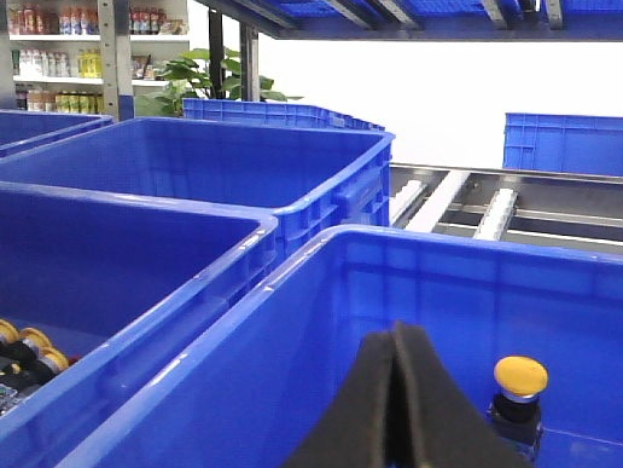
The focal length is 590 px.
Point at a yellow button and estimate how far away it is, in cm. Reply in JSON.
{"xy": [519, 375], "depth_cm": 43.8}
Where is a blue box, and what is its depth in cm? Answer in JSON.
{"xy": [197, 159], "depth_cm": 89.9}
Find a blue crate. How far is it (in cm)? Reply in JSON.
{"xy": [592, 145], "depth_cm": 145.4}
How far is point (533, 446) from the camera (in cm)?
45.0
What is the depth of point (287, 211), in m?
0.54
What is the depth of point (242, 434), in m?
0.37
